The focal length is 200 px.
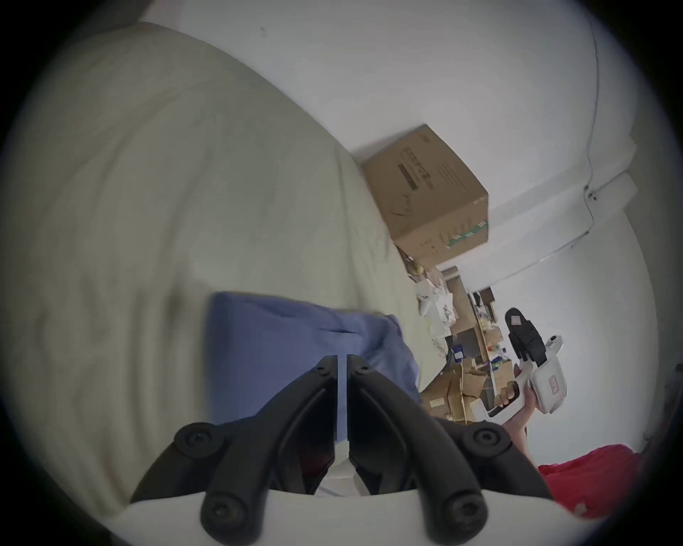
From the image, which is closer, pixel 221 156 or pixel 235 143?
pixel 221 156

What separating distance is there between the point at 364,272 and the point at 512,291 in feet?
10.809

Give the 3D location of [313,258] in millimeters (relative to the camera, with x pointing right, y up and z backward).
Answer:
(-47, 26, -332)

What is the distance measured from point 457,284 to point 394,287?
1437 millimetres

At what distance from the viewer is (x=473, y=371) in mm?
1285

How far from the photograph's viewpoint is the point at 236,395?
5.76 inches

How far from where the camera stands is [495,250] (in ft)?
8.397

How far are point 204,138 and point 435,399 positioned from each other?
5.472ft

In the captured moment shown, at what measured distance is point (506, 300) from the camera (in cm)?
247.0

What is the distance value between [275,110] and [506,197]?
2232 millimetres

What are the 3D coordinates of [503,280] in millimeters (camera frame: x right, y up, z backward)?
(2575, -107, -2548)

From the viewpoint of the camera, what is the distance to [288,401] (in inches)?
2.60

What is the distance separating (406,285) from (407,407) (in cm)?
74.4

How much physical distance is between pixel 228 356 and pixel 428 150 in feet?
3.864

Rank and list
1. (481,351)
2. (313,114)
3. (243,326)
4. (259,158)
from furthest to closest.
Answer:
(481,351), (313,114), (259,158), (243,326)

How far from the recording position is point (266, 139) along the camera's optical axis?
0.365 metres

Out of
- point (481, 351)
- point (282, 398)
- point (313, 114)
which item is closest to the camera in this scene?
point (282, 398)

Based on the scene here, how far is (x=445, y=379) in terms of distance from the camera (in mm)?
1277

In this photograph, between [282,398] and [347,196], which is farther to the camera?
[347,196]

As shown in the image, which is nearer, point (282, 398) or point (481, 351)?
point (282, 398)

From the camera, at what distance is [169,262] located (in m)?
0.142

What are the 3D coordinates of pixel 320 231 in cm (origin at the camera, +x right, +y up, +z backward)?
(-4.2, 8.3, -38.7)

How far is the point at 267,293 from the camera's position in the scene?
0.228 m
